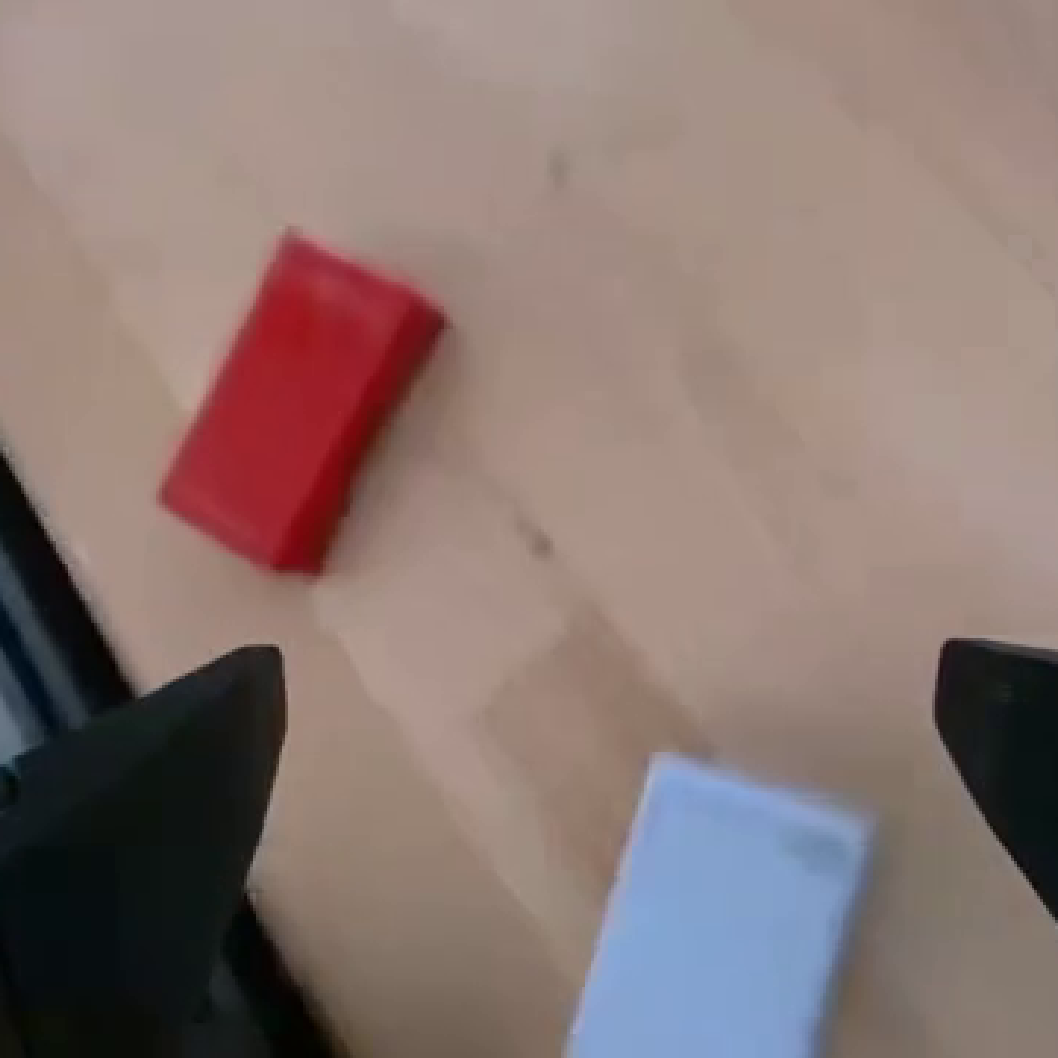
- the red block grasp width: 3.4 centimeters
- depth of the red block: 18.8 centimeters
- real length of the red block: 6.0 centimeters
